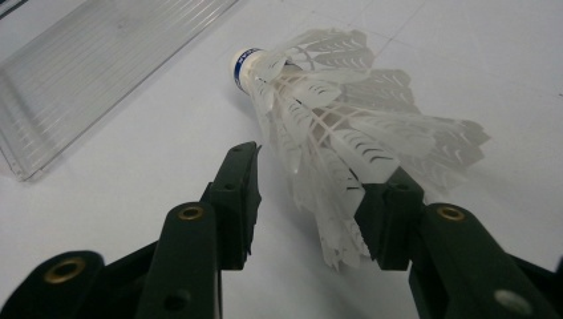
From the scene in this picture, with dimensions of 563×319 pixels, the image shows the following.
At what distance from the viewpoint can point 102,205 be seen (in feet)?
0.532

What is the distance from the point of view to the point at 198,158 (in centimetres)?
16.2

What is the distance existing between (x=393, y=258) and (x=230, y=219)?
1.68 inches

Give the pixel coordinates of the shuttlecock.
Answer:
[332,125]

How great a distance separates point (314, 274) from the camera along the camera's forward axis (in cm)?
12.1

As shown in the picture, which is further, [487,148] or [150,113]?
[150,113]

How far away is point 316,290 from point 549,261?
0.282ft

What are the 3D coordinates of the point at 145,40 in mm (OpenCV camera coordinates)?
(-107, -94, 227)

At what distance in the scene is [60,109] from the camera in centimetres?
21.0

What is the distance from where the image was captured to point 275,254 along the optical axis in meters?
0.128

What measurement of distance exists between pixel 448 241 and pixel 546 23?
0.555 ft

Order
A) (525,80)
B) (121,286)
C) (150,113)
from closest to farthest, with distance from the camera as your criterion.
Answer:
1. (121,286)
2. (525,80)
3. (150,113)

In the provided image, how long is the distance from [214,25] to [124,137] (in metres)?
0.107

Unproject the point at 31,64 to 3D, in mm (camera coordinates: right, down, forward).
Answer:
(-216, -82, 247)

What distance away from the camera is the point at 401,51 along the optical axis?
6.58 inches

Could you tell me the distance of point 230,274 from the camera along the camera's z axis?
12.9 cm

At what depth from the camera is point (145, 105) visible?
0.193 metres

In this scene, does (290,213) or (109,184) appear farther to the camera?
(109,184)
